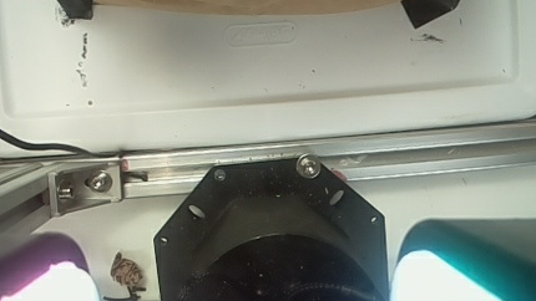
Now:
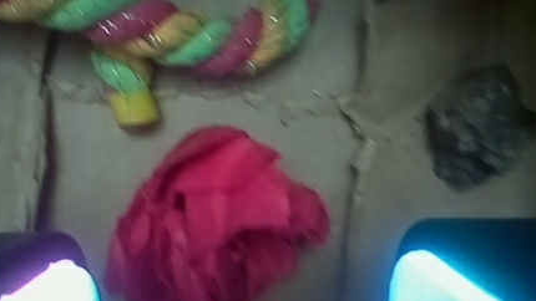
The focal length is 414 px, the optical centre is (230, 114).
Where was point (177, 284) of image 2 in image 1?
out of view
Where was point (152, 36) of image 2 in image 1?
out of view
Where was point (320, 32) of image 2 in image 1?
out of view
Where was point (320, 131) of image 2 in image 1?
out of view
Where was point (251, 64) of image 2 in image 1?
out of view
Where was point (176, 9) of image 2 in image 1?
out of view
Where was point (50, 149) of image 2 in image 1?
out of view
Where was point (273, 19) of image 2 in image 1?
out of view
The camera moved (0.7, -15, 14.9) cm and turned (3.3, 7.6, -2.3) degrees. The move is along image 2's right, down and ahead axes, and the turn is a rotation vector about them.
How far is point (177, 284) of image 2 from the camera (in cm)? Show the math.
Same point in image 1: out of view, so can't triangulate
Depth by eye ≈ 9.8 cm
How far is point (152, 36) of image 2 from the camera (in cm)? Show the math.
Same point in image 1: out of view, so can't triangulate
Depth by eye ≈ 10.8 cm
